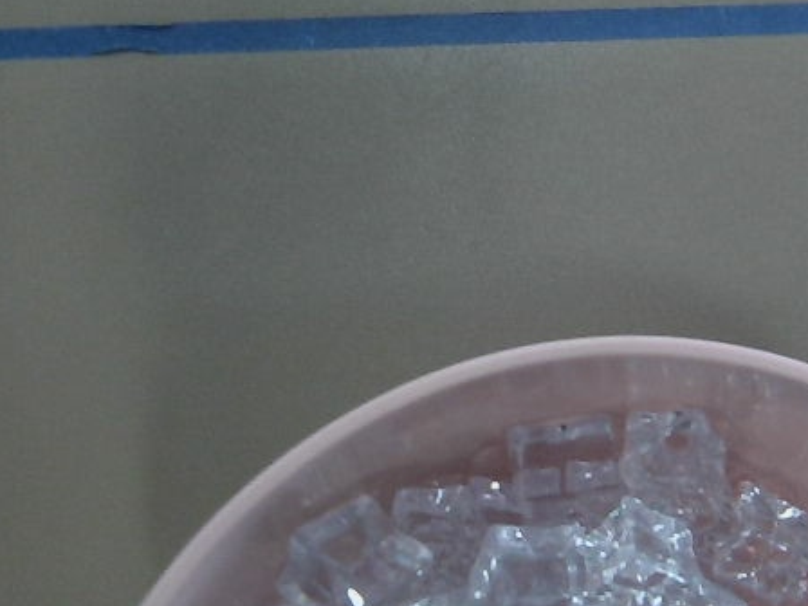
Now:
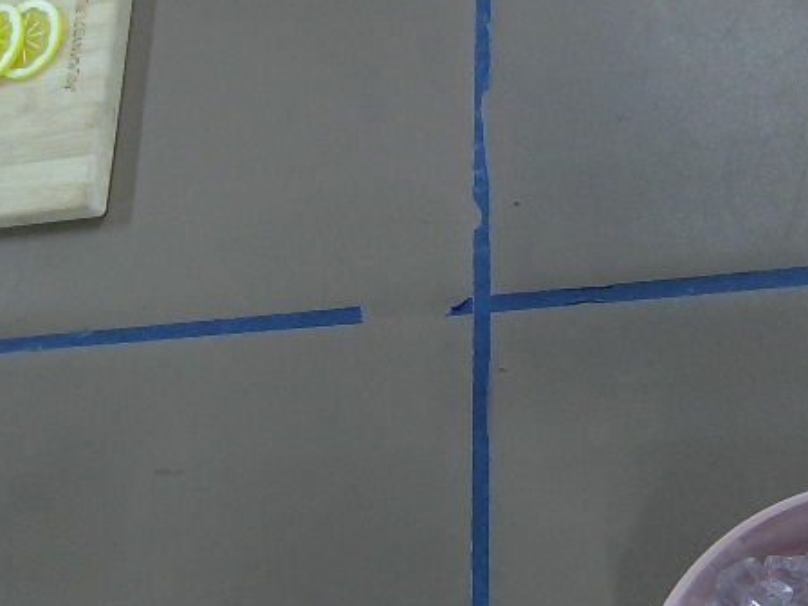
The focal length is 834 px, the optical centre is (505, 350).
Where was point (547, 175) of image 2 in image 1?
out of view
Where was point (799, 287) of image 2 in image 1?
[486, 46]
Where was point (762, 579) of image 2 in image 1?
[385, 535]
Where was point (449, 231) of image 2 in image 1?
out of view
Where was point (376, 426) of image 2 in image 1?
out of view
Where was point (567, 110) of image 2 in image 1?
out of view
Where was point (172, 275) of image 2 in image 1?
out of view
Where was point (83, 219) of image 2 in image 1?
out of view
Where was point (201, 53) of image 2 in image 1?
out of view
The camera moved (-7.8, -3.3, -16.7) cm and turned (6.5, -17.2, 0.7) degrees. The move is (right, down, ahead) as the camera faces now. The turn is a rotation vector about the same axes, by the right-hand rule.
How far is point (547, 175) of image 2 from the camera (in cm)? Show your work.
Match in image 1: out of view, so can't triangulate
Depth ≈ 47.4 cm
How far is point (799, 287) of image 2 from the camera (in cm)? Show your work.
Match in image 1: (486, 46)
Lens distortion: small
With the camera's turn undone = (486, 46) rotated by (-6.5, 17.2, -0.7) degrees = (736, 139)
Disparity in y = 139 - 287 = -148 px
Pixels from centre = 139 - 350 = -211 px
Depth = (focal length × move down - pixels from centre × move ahead) / disparity = (834 × (-3.3) - (-211) × (-16.7)) / (-148) = (-2752.2 - 3523.7) / (-148) = -6275.9 / (-148) = 42.4 cm
